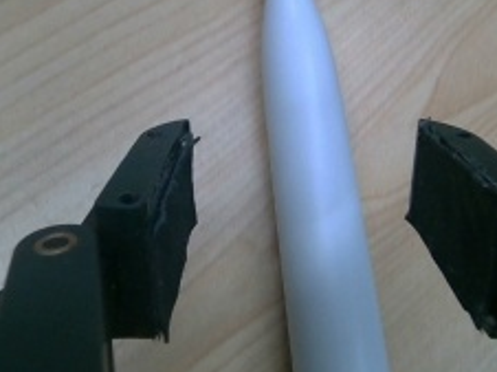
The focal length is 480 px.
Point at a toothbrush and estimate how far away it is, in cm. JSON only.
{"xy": [333, 307], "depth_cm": 12.5}
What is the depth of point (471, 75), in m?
0.177
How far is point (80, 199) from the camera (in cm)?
14.4
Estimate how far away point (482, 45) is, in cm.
18.3
